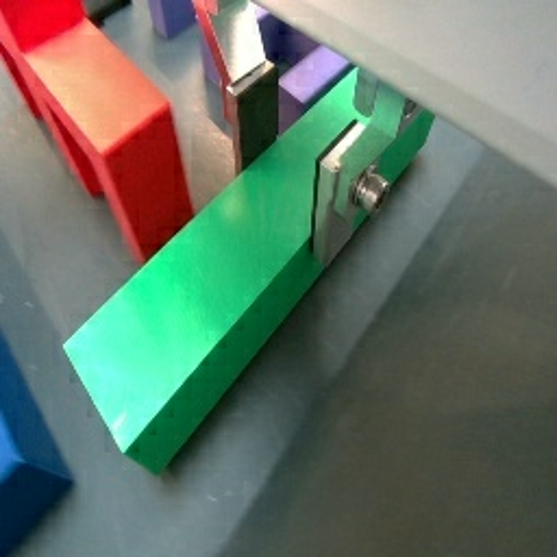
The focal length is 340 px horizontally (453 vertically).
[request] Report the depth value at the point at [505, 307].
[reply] 11 cm.
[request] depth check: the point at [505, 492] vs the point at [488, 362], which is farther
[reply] The point at [488, 362].
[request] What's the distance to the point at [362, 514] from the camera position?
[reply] 10 cm.
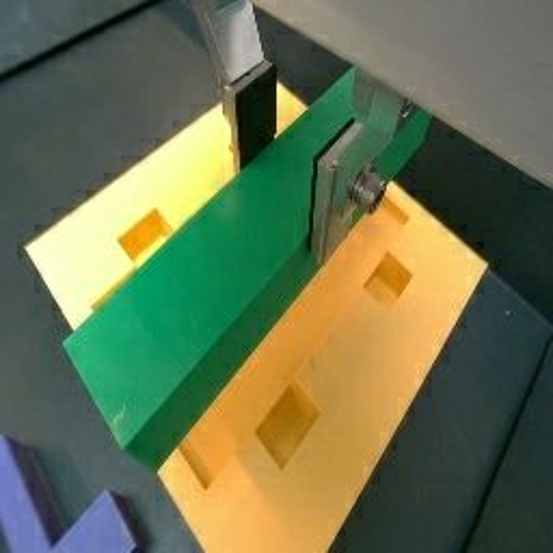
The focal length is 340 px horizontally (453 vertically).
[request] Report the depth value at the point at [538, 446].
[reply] 23 cm.
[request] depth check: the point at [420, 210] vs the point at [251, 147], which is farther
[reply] The point at [420, 210].
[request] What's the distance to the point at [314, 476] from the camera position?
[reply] 18 cm.
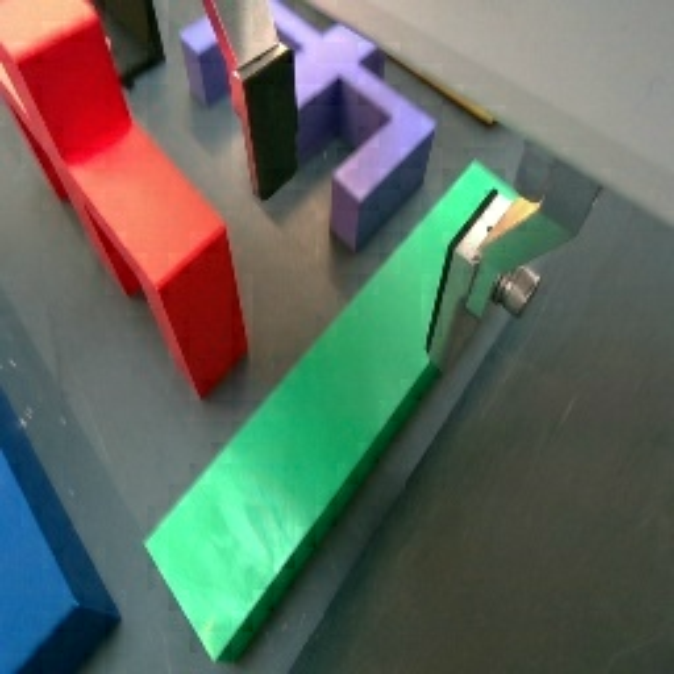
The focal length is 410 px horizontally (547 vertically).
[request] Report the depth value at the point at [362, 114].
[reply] 25 cm.
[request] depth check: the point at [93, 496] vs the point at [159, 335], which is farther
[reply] The point at [159, 335].
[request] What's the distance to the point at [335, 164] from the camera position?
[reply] 26 cm.
